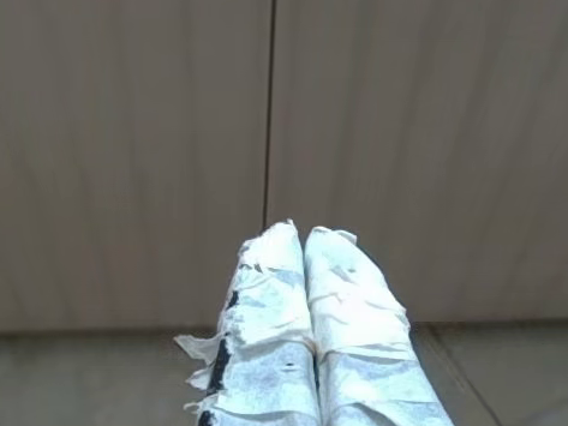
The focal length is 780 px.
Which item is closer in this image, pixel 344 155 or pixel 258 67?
pixel 258 67

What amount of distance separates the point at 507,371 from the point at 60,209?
0.52 metres

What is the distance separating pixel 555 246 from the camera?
76.5 cm

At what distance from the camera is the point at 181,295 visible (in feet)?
2.56

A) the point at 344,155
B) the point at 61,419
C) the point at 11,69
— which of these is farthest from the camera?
the point at 61,419

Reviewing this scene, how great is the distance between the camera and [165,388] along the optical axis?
84.2cm

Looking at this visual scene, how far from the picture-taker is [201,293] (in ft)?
2.57

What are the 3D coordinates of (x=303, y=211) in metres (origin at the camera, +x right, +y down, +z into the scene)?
(0.015, 0.001, 0.697)

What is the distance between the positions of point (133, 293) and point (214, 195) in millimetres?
170

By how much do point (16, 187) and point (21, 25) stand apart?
0.16 metres

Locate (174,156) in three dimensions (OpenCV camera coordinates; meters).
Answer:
(-0.088, -0.043, 0.630)

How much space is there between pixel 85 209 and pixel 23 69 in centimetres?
15.3

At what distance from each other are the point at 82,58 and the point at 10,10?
57mm

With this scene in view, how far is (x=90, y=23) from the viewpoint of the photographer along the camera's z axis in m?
0.53

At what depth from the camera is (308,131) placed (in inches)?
24.44

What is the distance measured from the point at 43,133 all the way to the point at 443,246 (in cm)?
37.9

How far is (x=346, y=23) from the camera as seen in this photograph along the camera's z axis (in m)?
0.55

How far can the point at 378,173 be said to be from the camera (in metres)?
0.66

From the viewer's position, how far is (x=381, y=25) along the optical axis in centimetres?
55.2

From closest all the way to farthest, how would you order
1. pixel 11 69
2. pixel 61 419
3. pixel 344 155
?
pixel 11 69
pixel 344 155
pixel 61 419

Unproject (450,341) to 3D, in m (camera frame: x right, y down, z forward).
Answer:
(0.190, 0.150, 0.901)

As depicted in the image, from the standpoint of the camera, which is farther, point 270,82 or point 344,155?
point 344,155
